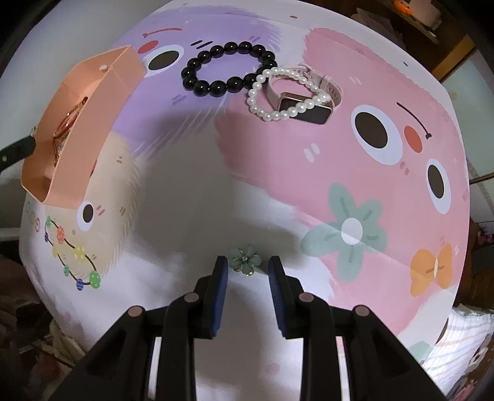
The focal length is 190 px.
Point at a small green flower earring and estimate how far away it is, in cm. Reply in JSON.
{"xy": [244, 259], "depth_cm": 12.5}
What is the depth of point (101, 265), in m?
0.13
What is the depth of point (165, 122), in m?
0.14
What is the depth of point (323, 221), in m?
0.13
